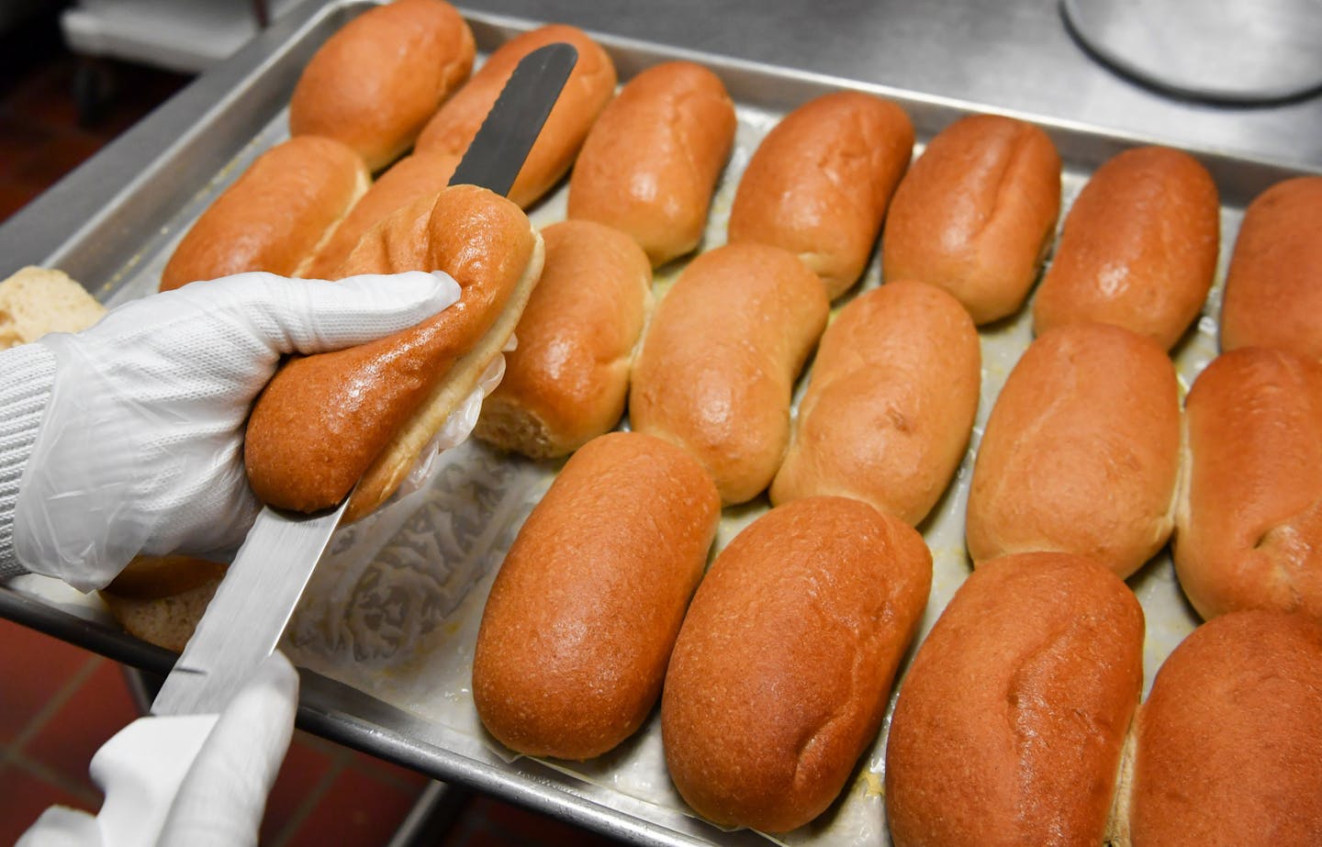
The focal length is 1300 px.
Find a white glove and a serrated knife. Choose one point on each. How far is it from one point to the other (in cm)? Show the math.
White glove: pixel (180, 414), depth ≈ 41.8 cm
Serrated knife: pixel (306, 535), depth ≈ 41.2 cm
Gap across the image ≈ 5.7 cm
Depth gap = 41.8 - 41.2 = 0.6 cm
Distance = √(gap across the image² + depth gap²) = √(5.7² + 0.6²) = 5.7 cm
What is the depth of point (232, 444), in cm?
43.0
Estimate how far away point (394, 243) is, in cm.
45.5
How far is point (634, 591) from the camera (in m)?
0.45
